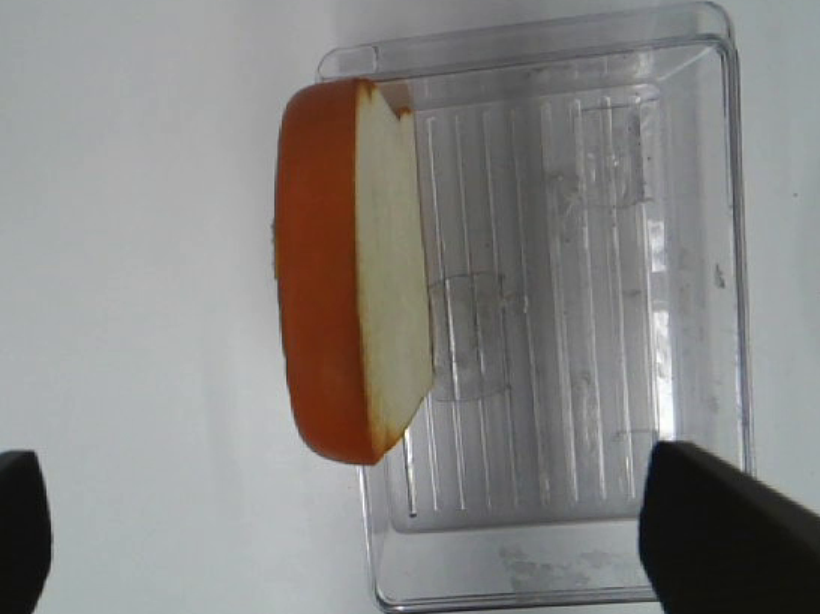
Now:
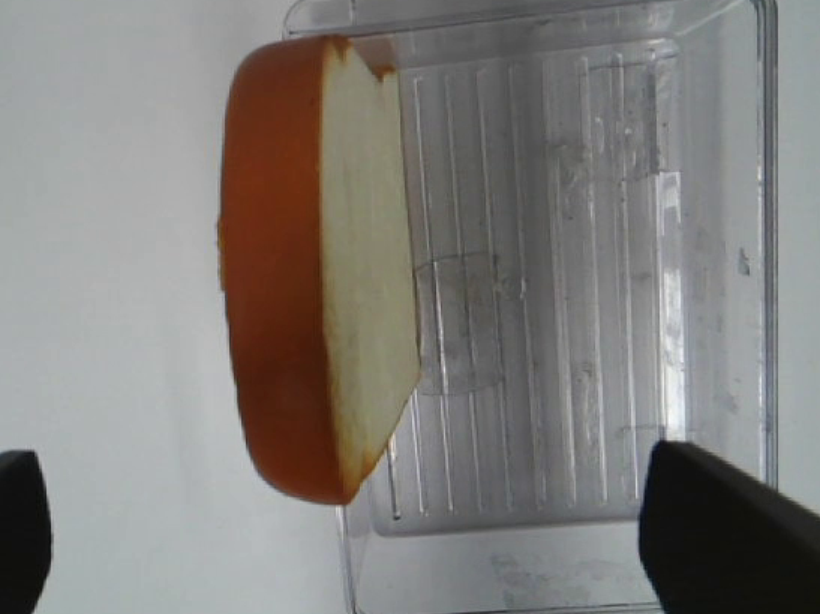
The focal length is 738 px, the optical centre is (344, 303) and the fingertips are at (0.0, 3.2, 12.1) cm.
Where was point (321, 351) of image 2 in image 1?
[356, 327]
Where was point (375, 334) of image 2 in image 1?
[396, 330]
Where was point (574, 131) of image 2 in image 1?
[569, 164]
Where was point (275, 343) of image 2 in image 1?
[318, 321]
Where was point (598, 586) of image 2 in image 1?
[598, 573]
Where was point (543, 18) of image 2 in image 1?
[539, 66]
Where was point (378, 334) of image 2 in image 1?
[398, 331]
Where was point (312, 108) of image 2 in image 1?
[348, 139]
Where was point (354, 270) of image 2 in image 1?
[380, 272]
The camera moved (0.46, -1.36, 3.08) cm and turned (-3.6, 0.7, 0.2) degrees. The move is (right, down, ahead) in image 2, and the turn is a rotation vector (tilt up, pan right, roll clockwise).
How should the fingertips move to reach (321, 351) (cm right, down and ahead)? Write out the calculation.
In image 1: (356, 327)
Lens distortion: small
Without the rotation = (356, 327) rotated by (3.6, -0.7, -0.2) degrees = (347, 281)
Parallax in y = 281 − 351 = -70 px
Pixels from centre = 281 − 303 = -22 px
Depth = (focal length × move down − pixels from centre × move ahead) / parallax = (738 × (-1.36) − (-22) × 3.08) / (-70) = (-1003.68 − (-67.76)) / (-70) = -935.92 / (-70) = 13.4 cm
Right of the camera = (x − centre x) × depth / focal length = (321 − 344) × 13.4 / 738 = -0.4 cm
Down from the camera = (y − centre y) × depth / focal length = (351 − 303) × 13.4 / 738 = 0.9 cm
From the fingertips = (right, down, depth) − fingertips = (-0.4, 0.9, 13.4) − (0.0, 3.2, 12.1) = (-0.4, -2.3, 1.3) cm
Would the fingertips close on that exact spot? no
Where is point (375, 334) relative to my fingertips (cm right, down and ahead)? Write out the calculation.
In image 1: (396, 330)
Lens distortion: small
Without the rotation = (396, 330) rotated by (3.6, -0.7, -0.2) degrees = (387, 283)
Parallax in y = 283 − 334 = -51 px
Pixels from centre = 283 − 303 = -20 px
Depth = (focal length × move down − pixels from centre × move ahead) / parallax = (738 × (-1.36) − (-20) × 3.08) / (-51) = (-1003.68 − (-61.6)) / (-51) = -942.08 / (-51) = 18.5 cm
Right of the camera = (x − centre x) × depth / focal length = (375 − 344) × 18.5 / 738 = 0.8 cm
Down from the camera = (y − centre y) × depth / focal length = (334 − 303) × 18.5 / 738 = 0.8 cm
From the fingertips = (right, down, depth) − fingertips = (0.8, 0.8, 18.5) − (0.0, 3.2, 12.1) = (0.8, -2.4, 6.4) cm
Would the fingertips close on that exact spot? no
